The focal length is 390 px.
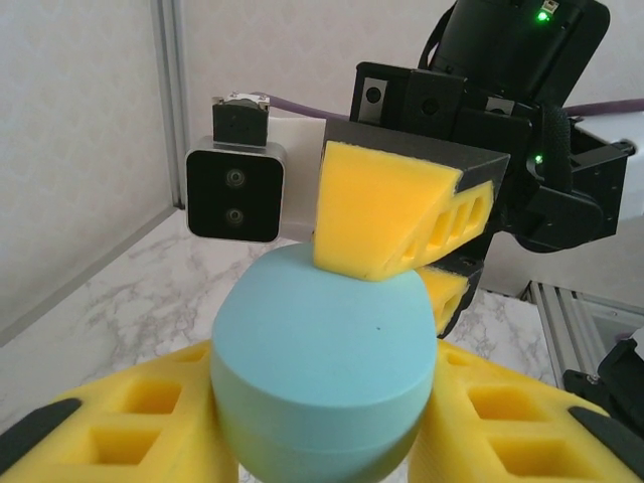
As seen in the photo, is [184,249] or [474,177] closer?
[474,177]

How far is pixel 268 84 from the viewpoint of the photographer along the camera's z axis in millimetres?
687

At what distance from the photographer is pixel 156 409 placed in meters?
0.069

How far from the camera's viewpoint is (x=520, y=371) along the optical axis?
0.551m

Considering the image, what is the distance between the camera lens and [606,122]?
240 mm

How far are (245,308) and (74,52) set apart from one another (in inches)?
24.01

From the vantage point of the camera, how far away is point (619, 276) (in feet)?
2.236

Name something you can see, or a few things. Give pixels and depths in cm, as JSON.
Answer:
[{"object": "case", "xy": [322, 351], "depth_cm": 6.3}]

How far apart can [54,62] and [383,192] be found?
58.4 centimetres

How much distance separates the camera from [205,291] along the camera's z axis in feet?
2.013

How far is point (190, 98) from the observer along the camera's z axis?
0.743 meters

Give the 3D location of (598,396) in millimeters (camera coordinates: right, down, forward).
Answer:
(353, 198, 493)

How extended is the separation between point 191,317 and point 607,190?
20.12 inches

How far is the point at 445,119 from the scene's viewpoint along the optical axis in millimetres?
139

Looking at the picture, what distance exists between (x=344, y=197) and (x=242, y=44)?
675 millimetres

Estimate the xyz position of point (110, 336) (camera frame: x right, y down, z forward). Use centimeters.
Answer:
(-28.1, 12.8, 52.1)

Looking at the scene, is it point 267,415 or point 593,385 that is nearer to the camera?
point 267,415

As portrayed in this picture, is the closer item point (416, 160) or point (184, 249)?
point (416, 160)
